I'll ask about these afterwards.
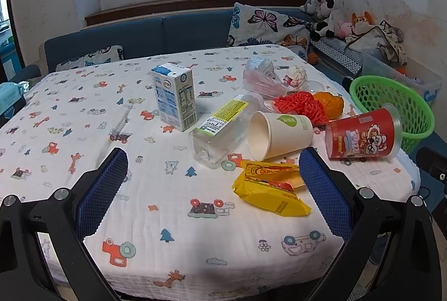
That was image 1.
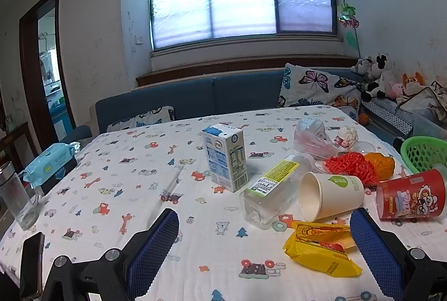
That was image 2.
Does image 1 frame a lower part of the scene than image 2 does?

yes

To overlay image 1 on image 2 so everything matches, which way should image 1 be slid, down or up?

down

